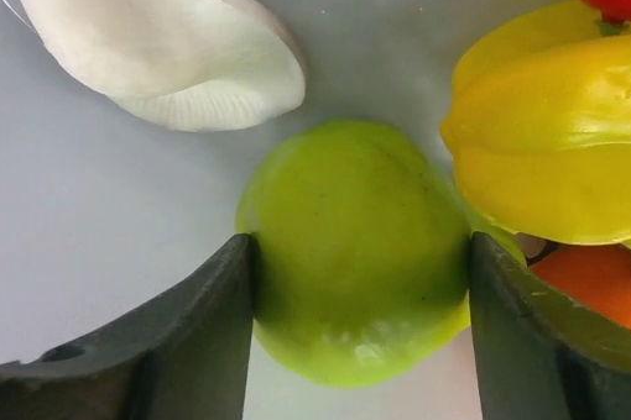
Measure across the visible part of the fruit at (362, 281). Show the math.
Physical size ≈ 7.0 cm
Endpoints: (335, 120), (380, 380)
Apparent size = √((380 - 335)² + (380 - 120)²) = 264 px
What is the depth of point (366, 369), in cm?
13.4
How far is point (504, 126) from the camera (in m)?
0.11
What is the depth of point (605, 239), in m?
0.11
